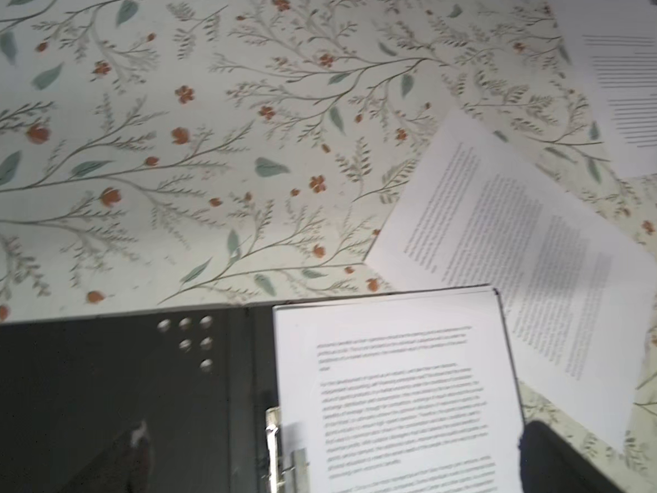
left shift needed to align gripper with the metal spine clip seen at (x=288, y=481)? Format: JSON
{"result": true}

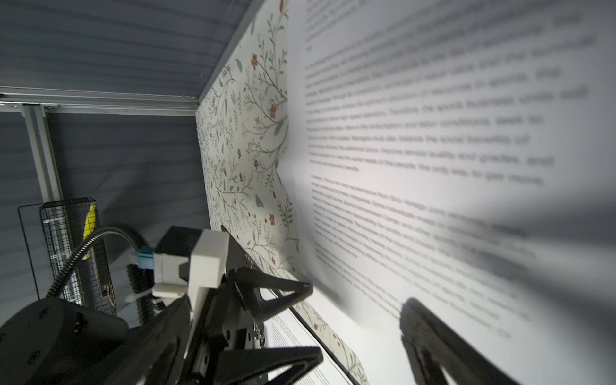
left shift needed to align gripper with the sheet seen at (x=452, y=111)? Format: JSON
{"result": false}

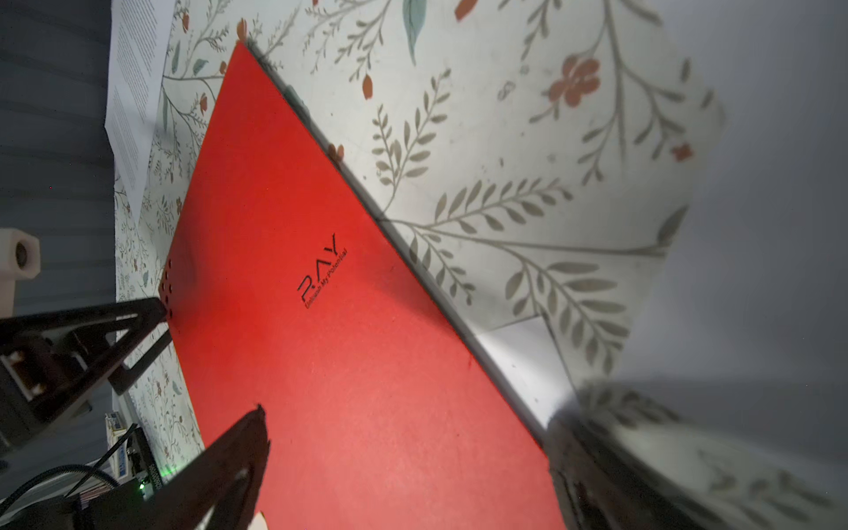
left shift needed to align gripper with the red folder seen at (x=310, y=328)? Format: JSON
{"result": true}

